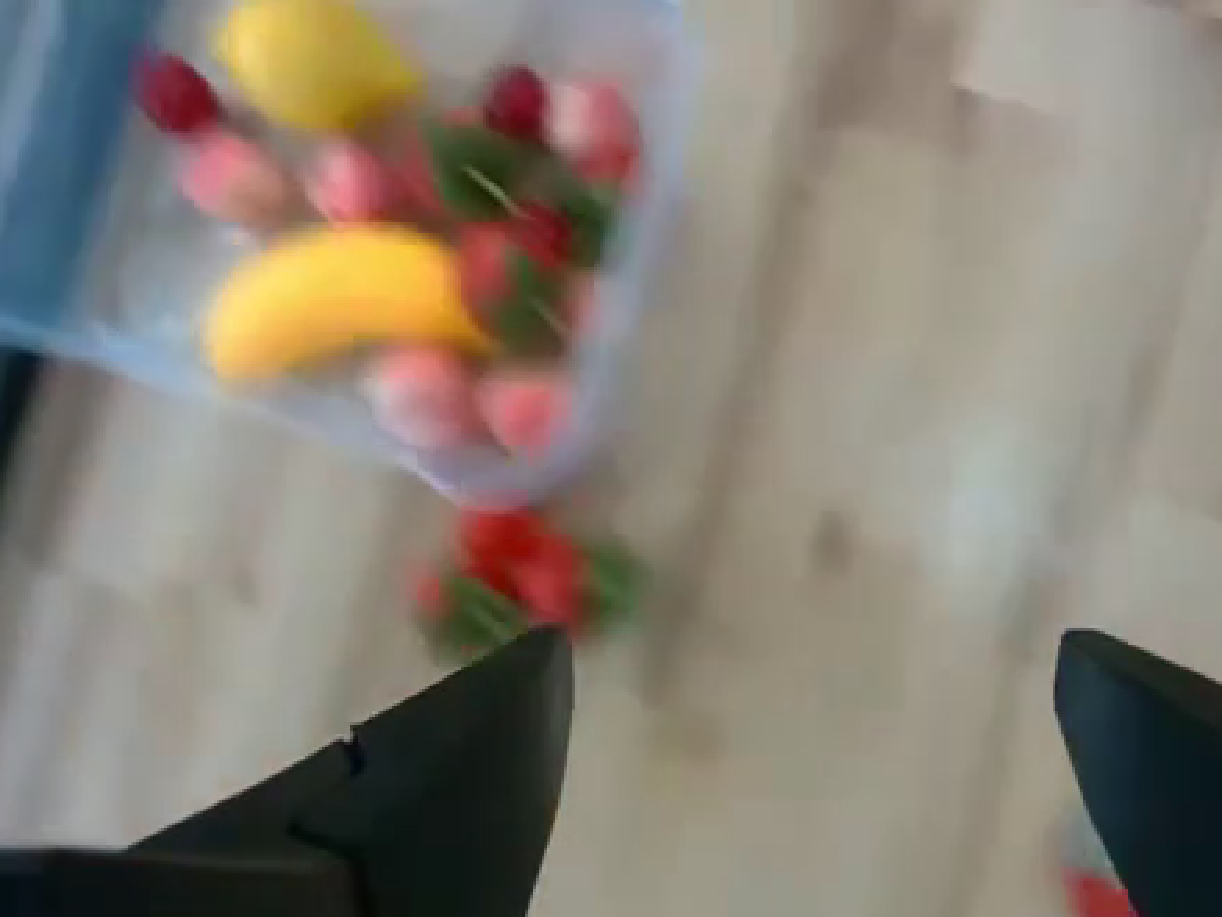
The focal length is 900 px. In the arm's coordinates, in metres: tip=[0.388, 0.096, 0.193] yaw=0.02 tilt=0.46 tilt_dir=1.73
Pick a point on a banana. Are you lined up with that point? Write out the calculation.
Banana: at (340, 295)
Where the gripper would land: (810, 631)
Offset right in the picture ≈ -0.138 m
Offset up in the picture ≈ 0.101 m
Picture right, in the arm's axes = (cos(yaw), sin(yaw)) = (cos(0.02), sin(0.02)) = (1.000, 0.020)
Picture up, in the arm's axes = (-sin(yaw), cos(yaw)) = (-0.020, 1.000)
Move = offset right × picture right + offset up × picture up = -0.138 × (1.000, 0.020) + 0.101 × (-0.020, 1.000) = (-0.140, 0.098) m
Target = tip + move = (0.388, 0.096) + (-0.140, 0.098) = (0.248, 0.194) m
Distance to move = √((-0.140)² + 0.098²) = 0.171 m
Lined up (within 0.02 m)? 0.171 ≥ 0.02, so no
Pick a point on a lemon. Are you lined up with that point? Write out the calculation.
Lemon: at (315, 56)
Where the gripper would land: (810, 631)
Offset right in the picture ≈ -0.144 m
Offset up in the picture ≈ 0.171 m
Picture right, in the arm's axes = (cos(yaw), sin(yaw)) = (cos(0.02), sin(0.02)) = (1.000, 0.020)
Picture up, in the arm's axes = (-sin(yaw), cos(yaw)) = (-0.020, 1.000)
Move = offset right × picture right + offset up × picture up = -0.144 × (1.000, 0.020) + 0.171 × (-0.020, 1.000) = (-0.147, 0.168) m
Target = tip + move = (0.388, 0.096) + (-0.147, 0.168) = (0.241, 0.264) m
Distance to move = √((-0.147)² + 0.168²) = 0.223 m
Lined up (within 0.02 m)? 0.223 ≥ 0.02, so no
